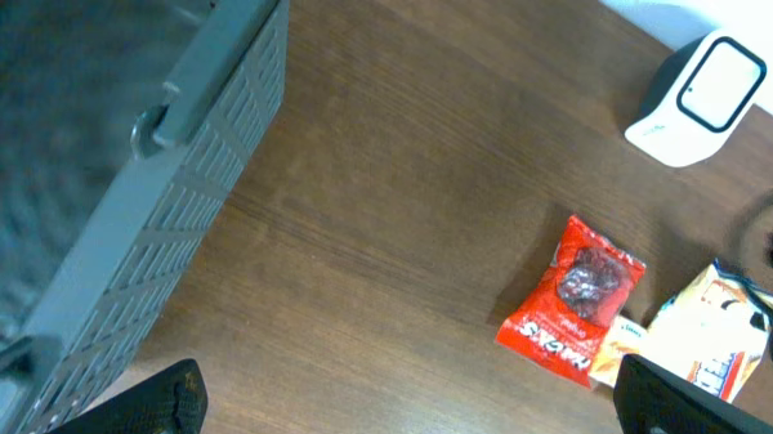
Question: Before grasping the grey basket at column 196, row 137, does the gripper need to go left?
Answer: yep

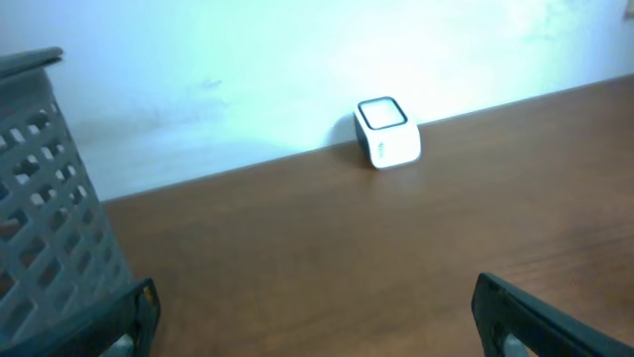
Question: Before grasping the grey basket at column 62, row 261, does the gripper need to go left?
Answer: yep

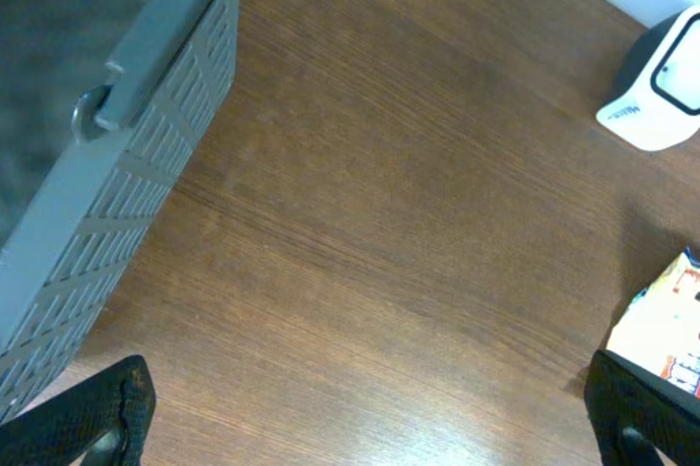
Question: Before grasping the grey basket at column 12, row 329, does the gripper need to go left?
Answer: yep

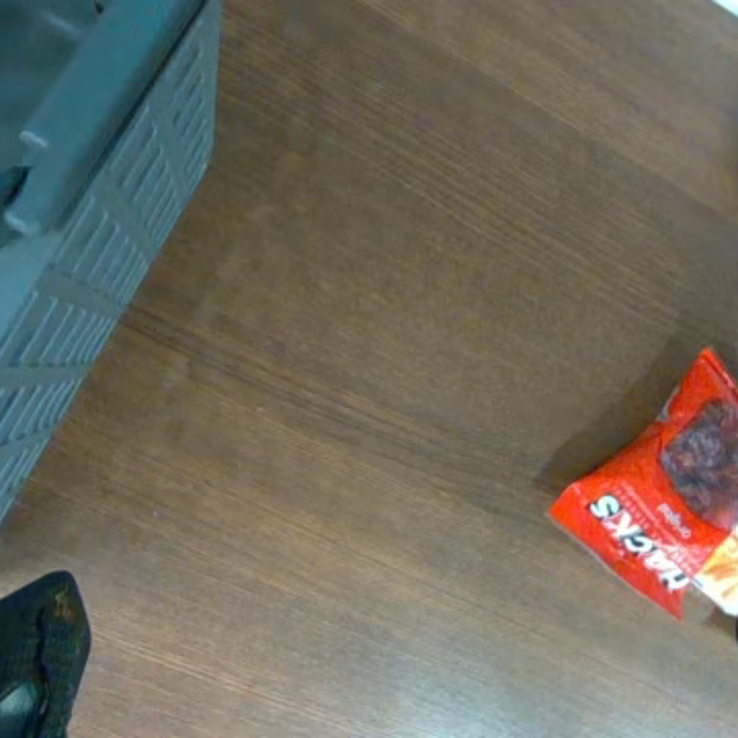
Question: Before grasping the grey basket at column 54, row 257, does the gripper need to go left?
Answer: yep

